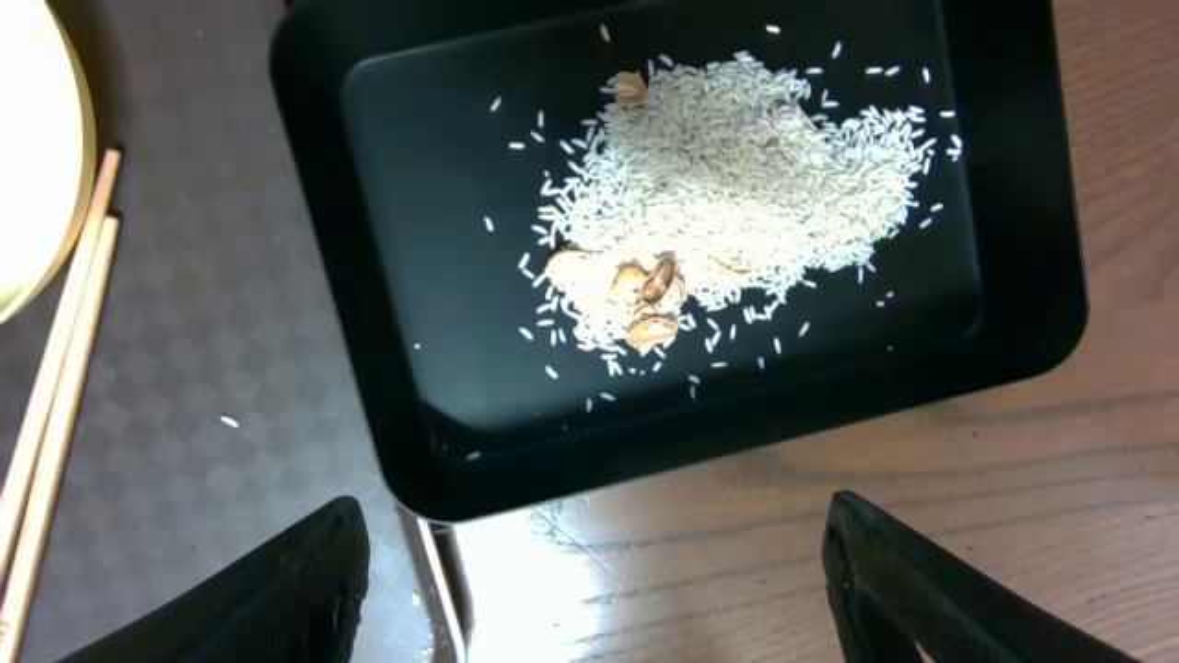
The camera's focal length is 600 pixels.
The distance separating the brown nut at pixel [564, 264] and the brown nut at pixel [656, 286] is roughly 3.9cm.
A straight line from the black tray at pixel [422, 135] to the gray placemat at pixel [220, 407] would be 13.8cm long.
